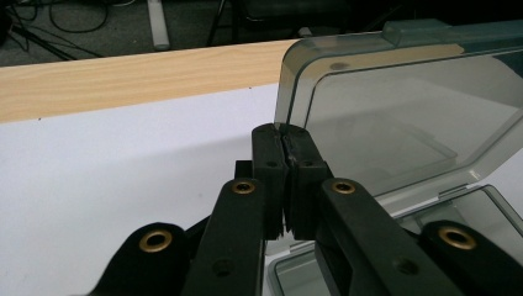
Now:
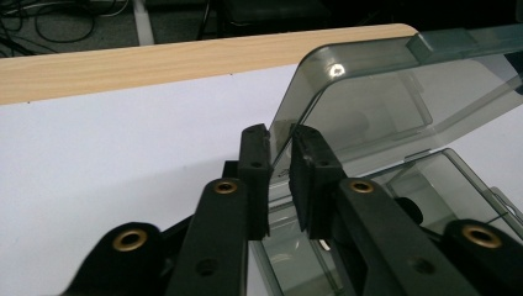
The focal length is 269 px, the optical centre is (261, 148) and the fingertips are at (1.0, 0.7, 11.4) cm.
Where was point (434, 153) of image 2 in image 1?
[473, 190]
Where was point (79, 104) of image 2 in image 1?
[91, 121]
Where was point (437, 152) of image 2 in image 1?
[476, 189]
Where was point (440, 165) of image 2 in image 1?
[480, 205]
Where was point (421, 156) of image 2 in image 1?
[458, 193]
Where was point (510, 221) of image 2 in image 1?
out of view
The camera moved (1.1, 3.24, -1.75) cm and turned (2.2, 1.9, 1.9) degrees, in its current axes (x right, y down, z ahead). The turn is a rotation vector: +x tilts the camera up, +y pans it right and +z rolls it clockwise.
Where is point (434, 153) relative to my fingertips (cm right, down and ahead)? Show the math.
In image 1: (473, 190)
Lens distortion: small
With the camera's turn undone = (473, 190) rotated by (-2.2, -1.9, -1.9) degrees = (462, 193)
Parallax in y = 193 - 153 = 40 px
Pixels from centre = 193 - 148 = 45 px
Depth = (focal length * move down - pixels from centre * move ahead) / parallax = (269 * 3.24 - 45 * (-1.75)) / 40 = (871.56 - (-78.75)) / 40 = 950.31 / 40 = 23.8 cm
Right of the camera ~ 15.5 cm
Down from the camera ~ 0.5 cm
Offset = (right, down, depth) - fingertips = (15.5, 0.5, 23.8) - (1.0, 0.7, 11.4) = (14.5, -0.2, 12.4) cm
Between the fingers? no
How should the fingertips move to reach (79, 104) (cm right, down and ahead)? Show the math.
In image 1: (91, 121)
Lens distortion: small
With the camera's turn undone = (91, 121) rotated by (-2.2, -1.9, -1.9) degrees = (78, 137)
Parallax in y = 137 - 104 = 33 px
Pixels from centre = 137 - 148 = -11 px
Depth = (focal length * move down - pixels from centre * move ahead) / parallax = (269 * 3.24 - (-11) * (-1.75)) / 33 = (871.56 - 19.25) / 33 = 852.31 / 33 = 25.8 cm
Right of the camera ~ -17.7 cm
Down from the camera ~ -4.3 cm
Offset = (right, down, depth) - fingertips = (-17.7, -4.3, 25.8) - (1.0, 0.7, 11.4) = (-18.7, -5.0, 14.4) cm
Between the fingers? no
